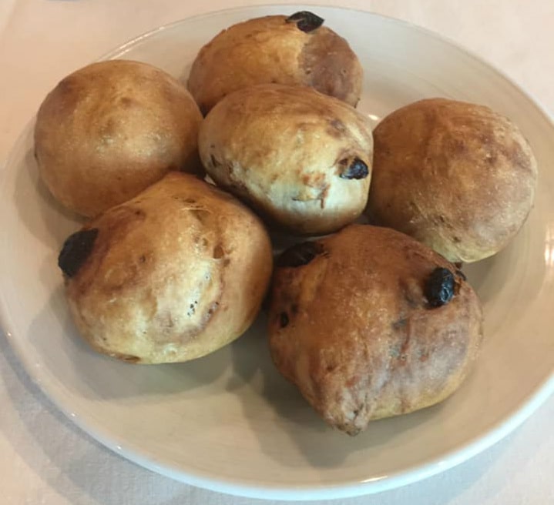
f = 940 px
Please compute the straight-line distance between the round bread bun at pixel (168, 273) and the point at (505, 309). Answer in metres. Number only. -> 0.143
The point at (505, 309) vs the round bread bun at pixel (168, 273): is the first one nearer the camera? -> no
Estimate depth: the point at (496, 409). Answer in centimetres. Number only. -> 34.5
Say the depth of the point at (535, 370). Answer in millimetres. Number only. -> 355
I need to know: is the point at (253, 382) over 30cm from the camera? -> yes
